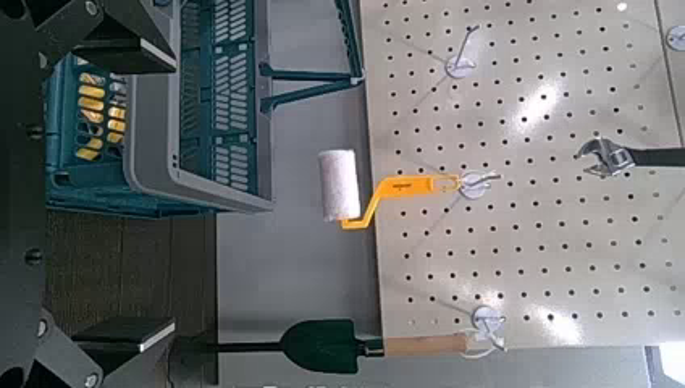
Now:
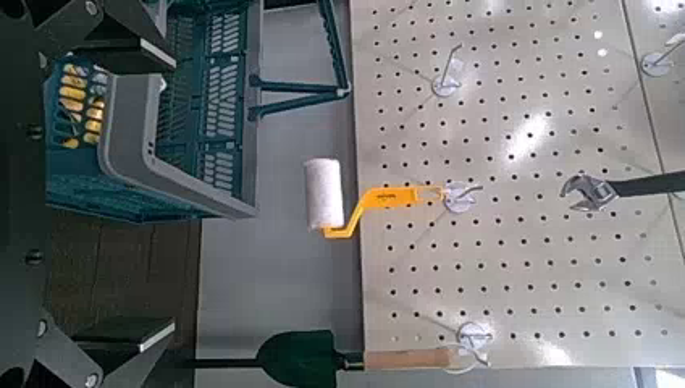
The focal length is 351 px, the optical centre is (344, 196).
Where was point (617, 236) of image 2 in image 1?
[634, 219]
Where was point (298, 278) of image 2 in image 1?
[314, 264]
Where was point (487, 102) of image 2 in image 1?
[502, 83]
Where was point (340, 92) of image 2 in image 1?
[353, 81]
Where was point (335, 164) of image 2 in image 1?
[350, 154]
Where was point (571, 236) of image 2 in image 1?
[586, 220]
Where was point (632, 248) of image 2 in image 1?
[649, 230]
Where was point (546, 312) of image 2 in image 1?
[560, 295]
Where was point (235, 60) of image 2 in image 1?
[243, 48]
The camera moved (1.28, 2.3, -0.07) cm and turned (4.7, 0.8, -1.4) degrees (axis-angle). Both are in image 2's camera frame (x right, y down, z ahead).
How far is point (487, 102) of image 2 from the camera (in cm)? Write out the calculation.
Same point in image 1: (502, 83)
Lens distortion: small
With the camera's turn undone = (502, 83) rotated by (-4.7, -0.8, 1.4) degrees = (495, 118)
Parallax in y = 118 − 102 = 16 px
Pixels from centre = 118 − 196 = -78 px
Depth = (focal length × move down − pixels from centre × move ahead) ÷ parallax = (351 × 2.3 − (-78) × (-0.07)) ÷ 16 = (807.3 − 5.46) ÷ 16 = 801.84 ÷ 16 = 50.1 cm
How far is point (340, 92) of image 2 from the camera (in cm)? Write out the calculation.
Same point in image 1: (353, 81)
Lens distortion: small
With the camera's turn undone = (353, 81) rotated by (-4.7, -0.8, 1.4) degrees = (350, 112)
Parallax in y = 112 − 92 = 20 px
Pixels from centre = 112 − 196 = -84 px
Depth = (focal length × move down − pixels from centre × move ahead) ÷ parallax = (351 × 2.3 − (-84) × (-0.07)) ÷ 20 = (807.3 − 5.88) ÷ 20 = 801.42 ÷ 20 = 40.1 cm
